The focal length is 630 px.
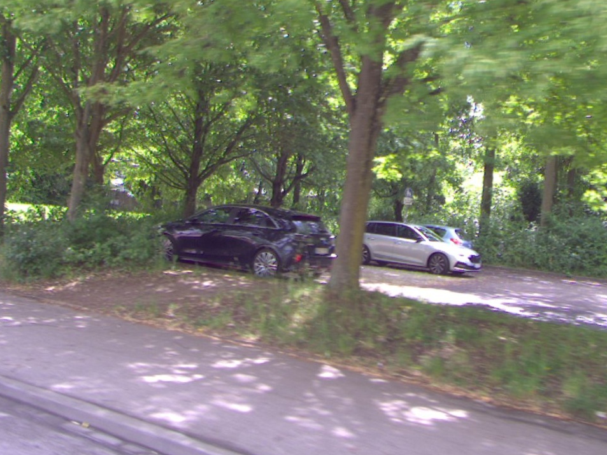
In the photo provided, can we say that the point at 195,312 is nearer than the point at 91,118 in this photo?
Yes

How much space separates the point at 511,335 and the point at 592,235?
756 inches

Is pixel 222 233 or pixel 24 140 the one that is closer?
pixel 222 233

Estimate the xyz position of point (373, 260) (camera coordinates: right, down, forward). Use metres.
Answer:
(2.27, 1.03, 19.93)

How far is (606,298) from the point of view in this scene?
1593 cm

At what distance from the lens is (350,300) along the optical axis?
28.1 feet

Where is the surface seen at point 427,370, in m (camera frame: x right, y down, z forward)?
(1.37, 1.51, 6.78)

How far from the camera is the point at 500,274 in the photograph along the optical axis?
71.8ft

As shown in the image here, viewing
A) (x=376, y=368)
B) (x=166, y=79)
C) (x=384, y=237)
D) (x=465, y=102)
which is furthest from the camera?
(x=384, y=237)

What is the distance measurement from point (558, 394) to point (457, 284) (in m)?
9.69

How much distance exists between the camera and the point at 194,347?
7.38m

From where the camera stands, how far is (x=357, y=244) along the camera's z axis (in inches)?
351

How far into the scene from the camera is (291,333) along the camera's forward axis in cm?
767

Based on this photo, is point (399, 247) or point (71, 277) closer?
point (71, 277)

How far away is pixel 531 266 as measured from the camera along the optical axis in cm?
2500

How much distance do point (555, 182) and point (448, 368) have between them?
28.0 metres

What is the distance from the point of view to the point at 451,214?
3124cm

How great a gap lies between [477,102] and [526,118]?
0.82 metres

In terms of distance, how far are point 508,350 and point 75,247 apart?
7.58 m

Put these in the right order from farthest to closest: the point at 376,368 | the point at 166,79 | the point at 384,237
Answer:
the point at 384,237 > the point at 376,368 > the point at 166,79

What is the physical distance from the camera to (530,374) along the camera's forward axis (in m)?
6.67

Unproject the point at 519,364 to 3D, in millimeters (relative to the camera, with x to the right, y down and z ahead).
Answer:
(2460, 1505, 6973)

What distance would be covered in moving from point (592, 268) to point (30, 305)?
2137 centimetres
